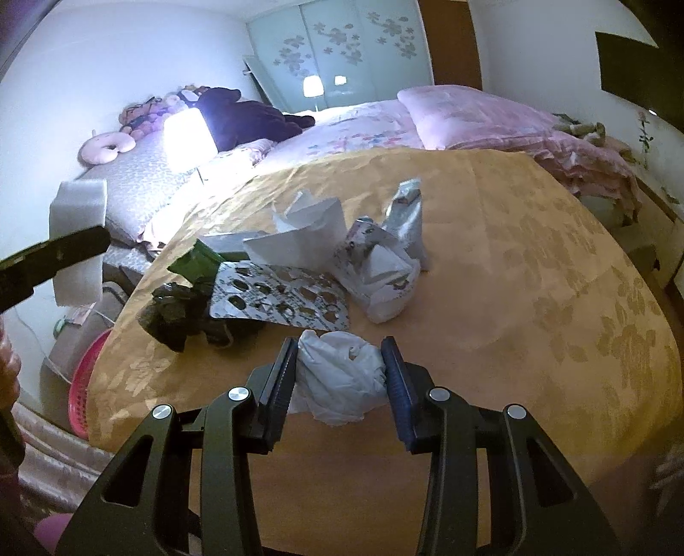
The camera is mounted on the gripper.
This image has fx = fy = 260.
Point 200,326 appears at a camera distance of 0.18 meters.
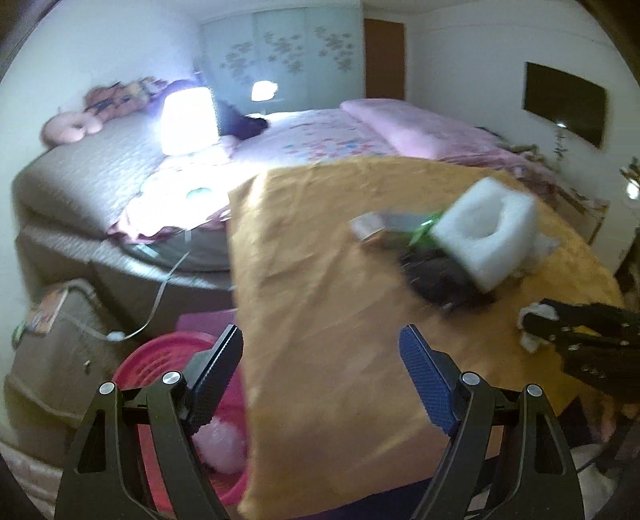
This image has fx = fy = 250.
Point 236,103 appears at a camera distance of 2.72 meters.
